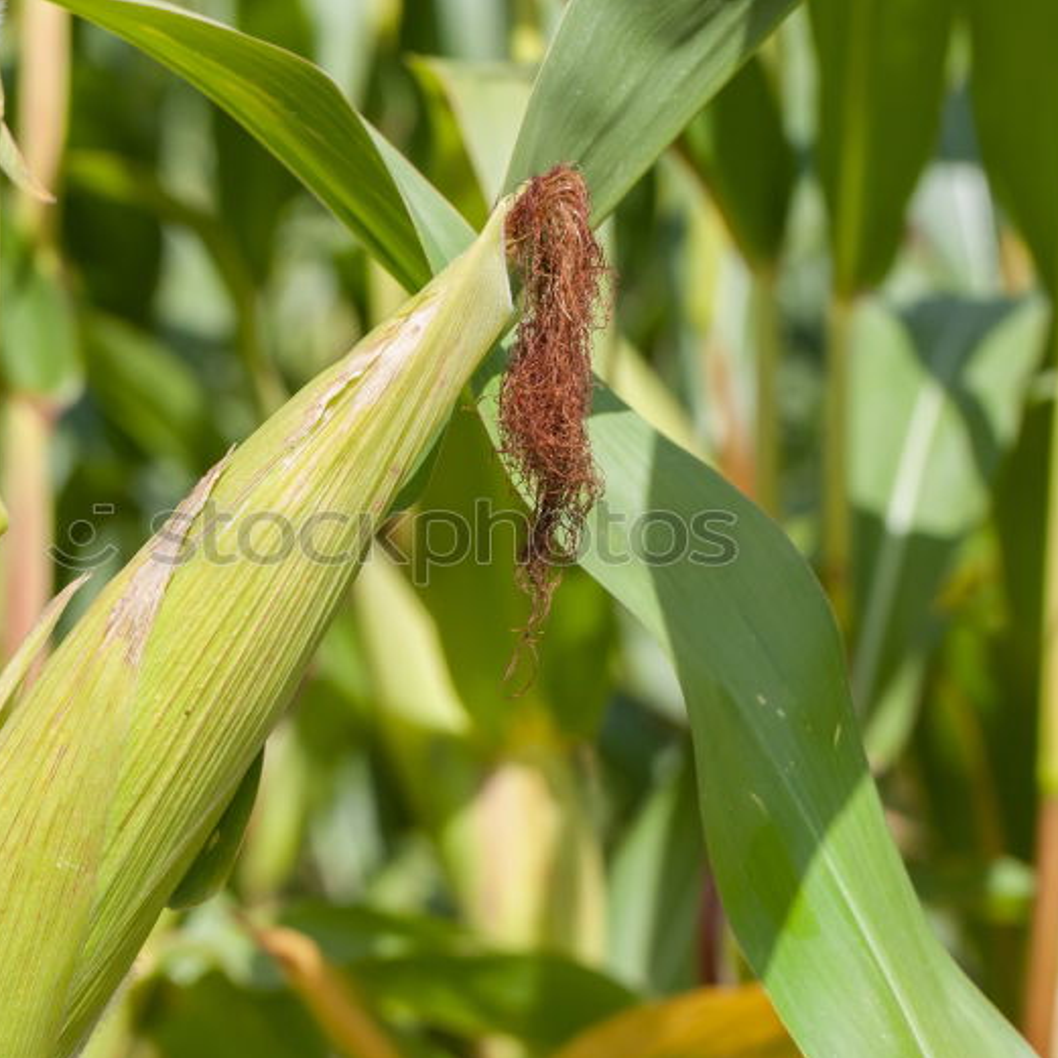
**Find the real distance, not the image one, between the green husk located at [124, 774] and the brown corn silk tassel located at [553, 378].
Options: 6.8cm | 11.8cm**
11.8cm

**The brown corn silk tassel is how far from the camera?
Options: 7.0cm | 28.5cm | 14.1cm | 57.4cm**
57.4cm

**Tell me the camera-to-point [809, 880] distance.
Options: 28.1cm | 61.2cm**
61.2cm

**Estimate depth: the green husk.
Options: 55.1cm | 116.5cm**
55.1cm

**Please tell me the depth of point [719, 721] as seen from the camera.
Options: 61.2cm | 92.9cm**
61.2cm

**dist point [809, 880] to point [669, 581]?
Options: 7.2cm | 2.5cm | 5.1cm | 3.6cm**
7.2cm

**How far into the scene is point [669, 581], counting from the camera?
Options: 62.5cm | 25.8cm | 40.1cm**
62.5cm

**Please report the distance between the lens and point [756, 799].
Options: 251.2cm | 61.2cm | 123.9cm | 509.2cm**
61.2cm

